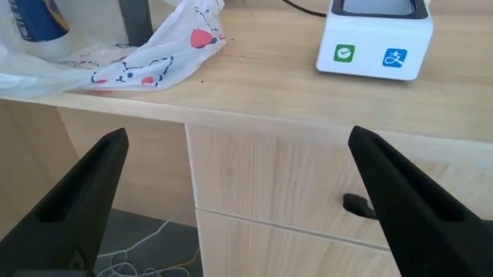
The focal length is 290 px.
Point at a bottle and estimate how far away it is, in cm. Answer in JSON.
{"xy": [41, 22], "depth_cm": 31.7}
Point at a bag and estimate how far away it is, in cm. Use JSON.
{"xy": [43, 77], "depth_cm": 23.7}
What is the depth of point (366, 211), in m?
0.261
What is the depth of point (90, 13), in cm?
41.1
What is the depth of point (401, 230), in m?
0.087
